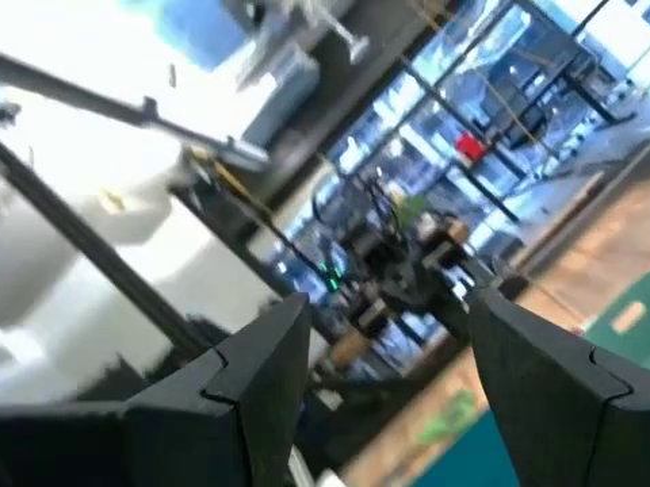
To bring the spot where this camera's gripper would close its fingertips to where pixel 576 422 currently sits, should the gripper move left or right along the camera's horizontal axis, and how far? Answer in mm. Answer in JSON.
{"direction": "right", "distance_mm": 19}

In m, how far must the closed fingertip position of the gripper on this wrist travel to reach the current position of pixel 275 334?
0.038

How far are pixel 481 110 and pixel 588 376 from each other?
4.983m

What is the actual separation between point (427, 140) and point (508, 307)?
4.892m

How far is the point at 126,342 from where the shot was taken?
4.104 metres

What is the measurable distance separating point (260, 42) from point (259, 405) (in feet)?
12.594

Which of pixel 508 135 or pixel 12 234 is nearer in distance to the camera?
pixel 12 234

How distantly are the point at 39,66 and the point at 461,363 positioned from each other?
1.755 metres

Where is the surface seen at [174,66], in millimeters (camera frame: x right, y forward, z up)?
(-1119, 3354, 1318)

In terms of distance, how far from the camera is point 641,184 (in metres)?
0.489

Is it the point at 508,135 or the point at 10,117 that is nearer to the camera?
the point at 10,117

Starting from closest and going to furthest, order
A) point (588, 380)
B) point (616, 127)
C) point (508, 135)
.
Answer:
point (588, 380)
point (616, 127)
point (508, 135)

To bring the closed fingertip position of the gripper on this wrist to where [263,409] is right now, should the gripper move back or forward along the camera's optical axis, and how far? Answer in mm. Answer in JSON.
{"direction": "back", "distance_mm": 37}

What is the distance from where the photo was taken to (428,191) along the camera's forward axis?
475.2 cm

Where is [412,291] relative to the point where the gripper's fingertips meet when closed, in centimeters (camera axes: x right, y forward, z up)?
(9.8, 47.2, -4.6)

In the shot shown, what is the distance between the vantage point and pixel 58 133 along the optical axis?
10.361 feet

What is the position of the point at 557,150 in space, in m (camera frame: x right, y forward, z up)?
(2.388, 4.357, 0.954)

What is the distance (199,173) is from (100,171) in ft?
4.733

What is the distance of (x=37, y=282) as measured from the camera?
414.9 centimetres

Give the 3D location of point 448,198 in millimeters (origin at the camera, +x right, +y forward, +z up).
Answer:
(1342, 4690, 491)

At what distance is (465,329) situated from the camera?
0.738 m

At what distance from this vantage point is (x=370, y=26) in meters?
4.816

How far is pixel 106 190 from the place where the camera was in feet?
13.086

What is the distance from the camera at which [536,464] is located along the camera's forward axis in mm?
74

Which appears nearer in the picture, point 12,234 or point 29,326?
point 12,234

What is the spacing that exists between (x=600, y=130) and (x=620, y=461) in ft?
16.615

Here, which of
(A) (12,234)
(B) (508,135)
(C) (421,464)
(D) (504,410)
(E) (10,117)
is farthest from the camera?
(B) (508,135)
